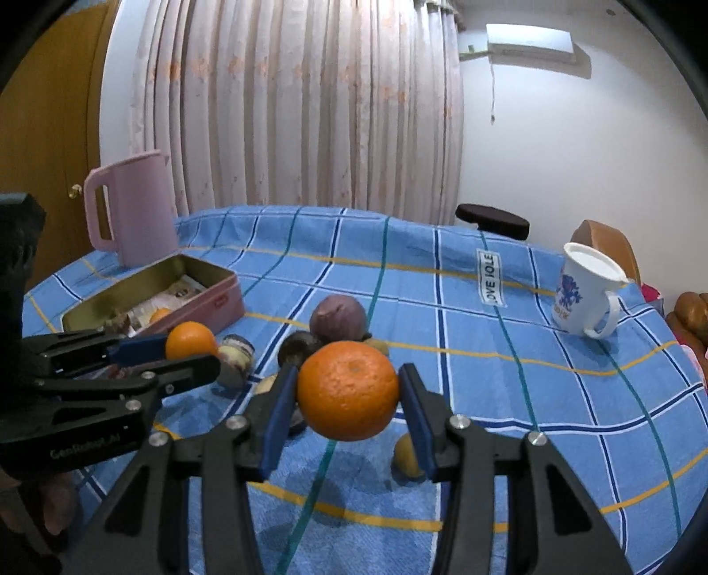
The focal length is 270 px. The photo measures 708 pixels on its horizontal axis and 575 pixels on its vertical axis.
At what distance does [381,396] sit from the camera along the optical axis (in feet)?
0.34

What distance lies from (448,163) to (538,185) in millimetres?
858

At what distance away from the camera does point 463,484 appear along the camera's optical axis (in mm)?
51

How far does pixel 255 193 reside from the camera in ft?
3.79

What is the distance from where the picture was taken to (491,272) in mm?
338

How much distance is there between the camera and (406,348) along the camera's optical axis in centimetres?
24.0

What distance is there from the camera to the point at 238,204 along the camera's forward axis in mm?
1080

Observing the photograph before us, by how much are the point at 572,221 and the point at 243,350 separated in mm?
2622

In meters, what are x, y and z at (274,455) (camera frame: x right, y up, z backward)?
(-0.023, -0.049, -0.076)

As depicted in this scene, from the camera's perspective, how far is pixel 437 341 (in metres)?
0.25

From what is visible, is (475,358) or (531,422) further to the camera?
(475,358)

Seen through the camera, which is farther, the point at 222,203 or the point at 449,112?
the point at 449,112

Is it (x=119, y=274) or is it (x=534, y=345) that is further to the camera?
(x=119, y=274)

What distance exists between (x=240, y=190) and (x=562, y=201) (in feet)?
8.01

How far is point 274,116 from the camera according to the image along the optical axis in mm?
1051

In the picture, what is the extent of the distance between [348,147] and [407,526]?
1525mm

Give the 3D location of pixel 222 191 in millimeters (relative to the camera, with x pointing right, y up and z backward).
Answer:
(-548, 493, -1040)
